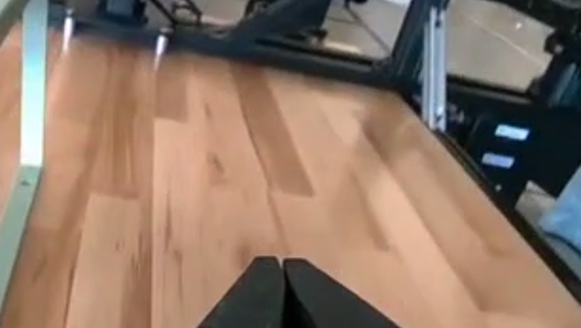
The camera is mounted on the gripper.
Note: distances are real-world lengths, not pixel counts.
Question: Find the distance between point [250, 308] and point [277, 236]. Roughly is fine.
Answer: The distance of point [250, 308] from point [277, 236] is about 35 cm.

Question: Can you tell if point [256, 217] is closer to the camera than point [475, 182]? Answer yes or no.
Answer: yes

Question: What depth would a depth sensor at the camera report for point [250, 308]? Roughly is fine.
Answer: From where the picture was taken, point [250, 308] is about 8 cm away.

